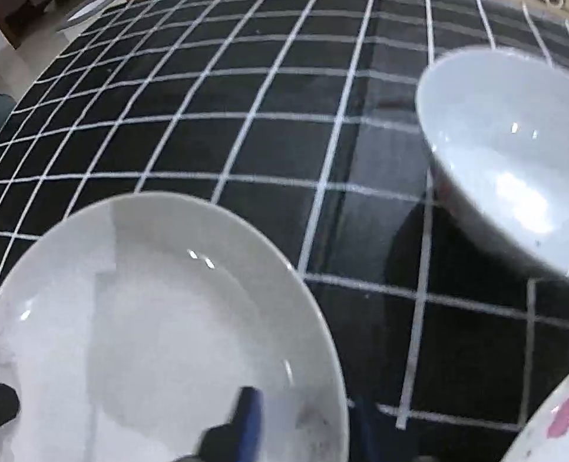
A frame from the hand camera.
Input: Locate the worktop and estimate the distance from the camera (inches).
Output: column 245, row 99, 7 inches
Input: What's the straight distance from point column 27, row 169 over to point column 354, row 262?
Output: approximately 9 inches
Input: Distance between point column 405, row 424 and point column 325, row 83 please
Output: approximately 7 inches
